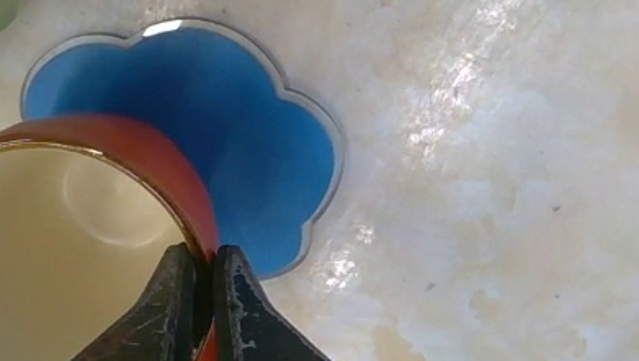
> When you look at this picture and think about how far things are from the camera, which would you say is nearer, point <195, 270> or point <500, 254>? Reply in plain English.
Point <195, 270>, by the look of it.
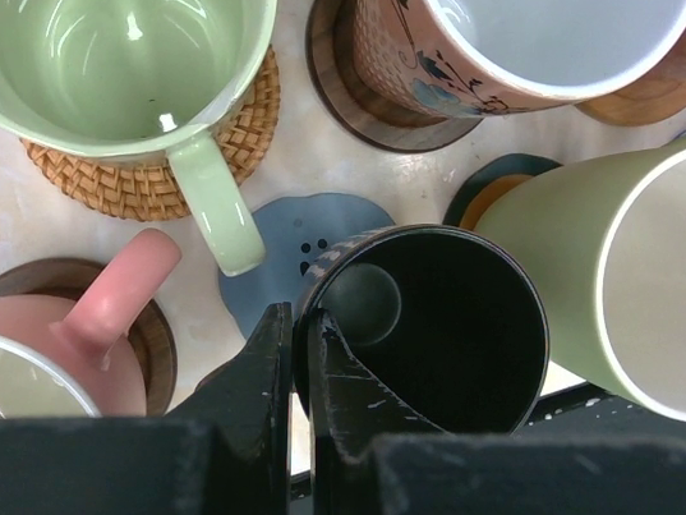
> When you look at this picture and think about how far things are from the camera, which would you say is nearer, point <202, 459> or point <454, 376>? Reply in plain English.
Point <202, 459>, by the look of it.
